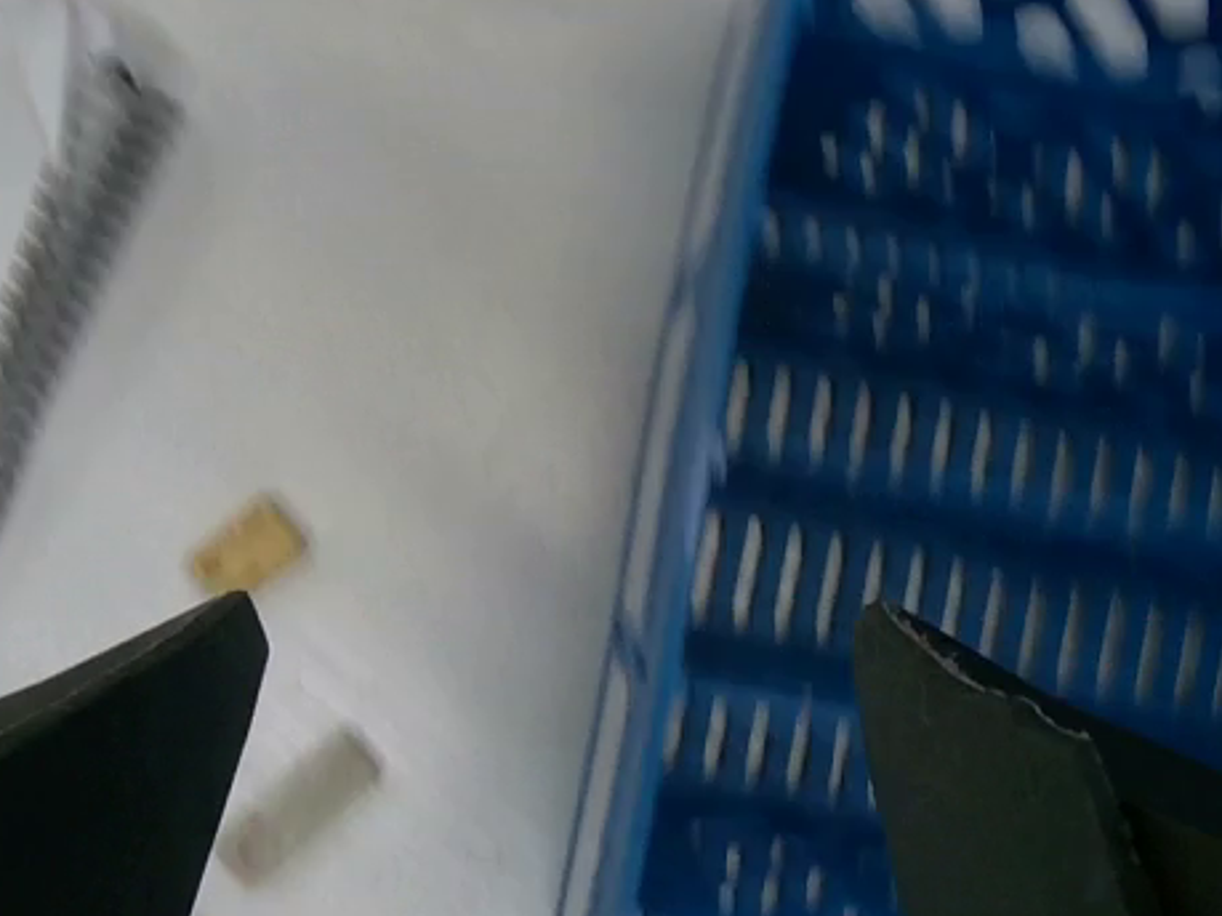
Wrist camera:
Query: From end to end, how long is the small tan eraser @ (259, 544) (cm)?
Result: 3.6
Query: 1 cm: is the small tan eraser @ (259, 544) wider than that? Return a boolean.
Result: True
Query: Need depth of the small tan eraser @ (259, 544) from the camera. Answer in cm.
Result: 33.3
